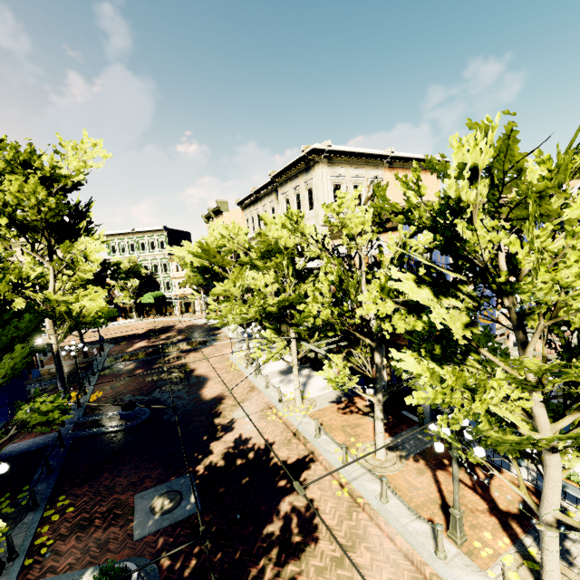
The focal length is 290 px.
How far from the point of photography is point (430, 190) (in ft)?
71.6

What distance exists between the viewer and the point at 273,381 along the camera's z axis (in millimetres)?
19062

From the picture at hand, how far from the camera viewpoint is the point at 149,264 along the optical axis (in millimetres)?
47375

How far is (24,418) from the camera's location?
9.98 meters

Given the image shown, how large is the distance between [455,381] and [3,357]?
12472 mm

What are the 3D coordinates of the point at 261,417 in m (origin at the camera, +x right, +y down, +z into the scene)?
(-1.50, 6.69, 15.24)

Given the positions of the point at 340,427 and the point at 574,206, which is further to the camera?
the point at 340,427

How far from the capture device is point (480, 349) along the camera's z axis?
18.6 ft

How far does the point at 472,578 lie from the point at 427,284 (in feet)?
24.2

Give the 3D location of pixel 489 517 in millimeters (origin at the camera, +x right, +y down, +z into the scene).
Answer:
(5911, 6715, 8578)

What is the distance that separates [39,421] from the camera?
1042 cm

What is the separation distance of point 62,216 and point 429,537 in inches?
944

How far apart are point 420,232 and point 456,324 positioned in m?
3.23

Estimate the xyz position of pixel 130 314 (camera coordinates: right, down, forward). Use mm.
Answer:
(-26372, 4109, 47812)

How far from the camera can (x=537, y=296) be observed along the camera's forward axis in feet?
14.4

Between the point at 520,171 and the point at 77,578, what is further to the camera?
the point at 77,578

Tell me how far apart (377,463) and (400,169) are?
18155 millimetres

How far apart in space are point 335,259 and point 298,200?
39.2ft

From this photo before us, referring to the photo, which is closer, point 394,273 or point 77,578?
point 394,273

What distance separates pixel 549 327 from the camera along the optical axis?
19.6 ft

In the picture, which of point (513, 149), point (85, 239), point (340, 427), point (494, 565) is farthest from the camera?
point (85, 239)

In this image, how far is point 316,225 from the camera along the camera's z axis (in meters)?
18.1

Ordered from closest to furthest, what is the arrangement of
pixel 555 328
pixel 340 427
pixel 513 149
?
pixel 513 149 → pixel 555 328 → pixel 340 427
